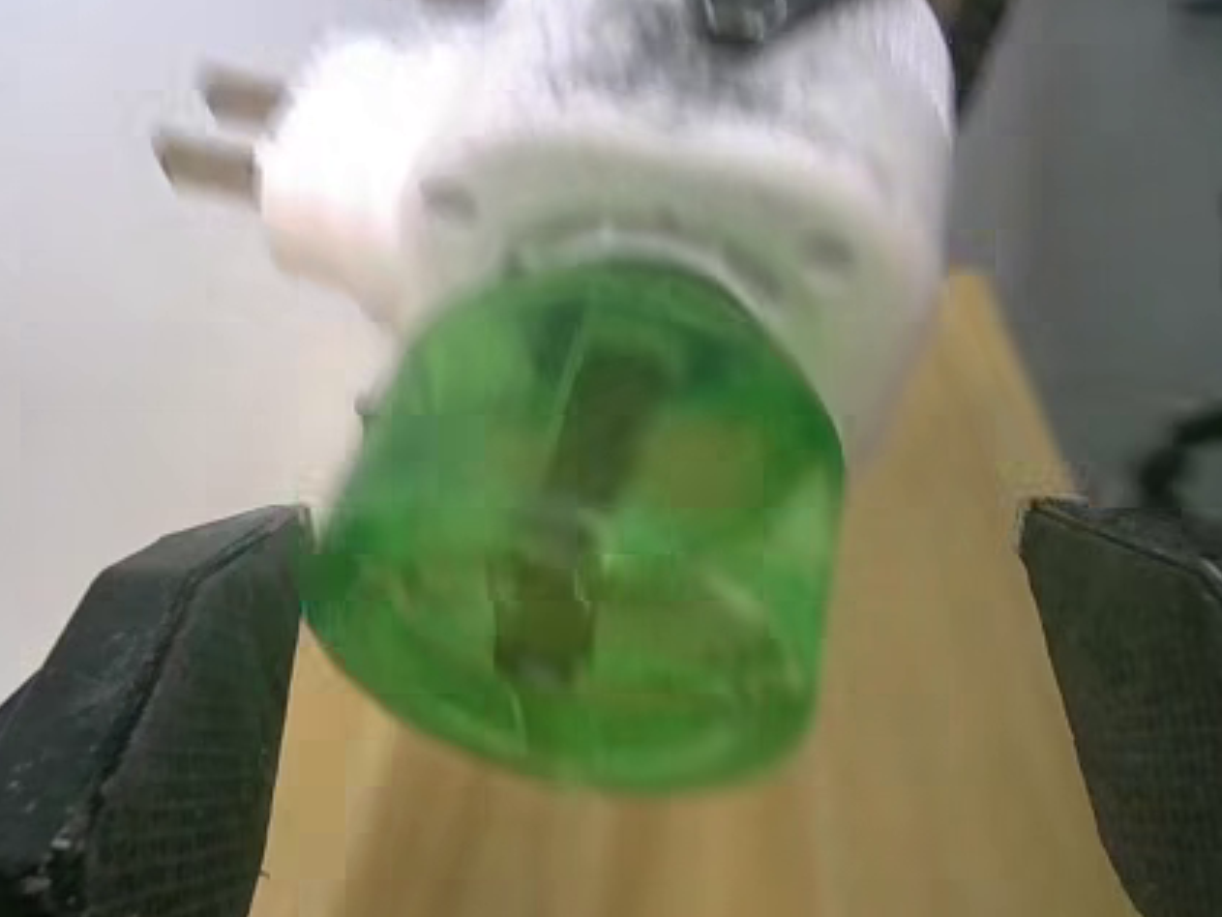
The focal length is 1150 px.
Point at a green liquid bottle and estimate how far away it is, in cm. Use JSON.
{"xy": [573, 561], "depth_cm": 8.6}
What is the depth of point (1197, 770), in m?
0.075
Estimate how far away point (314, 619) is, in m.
0.094
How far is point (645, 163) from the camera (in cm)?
10.1
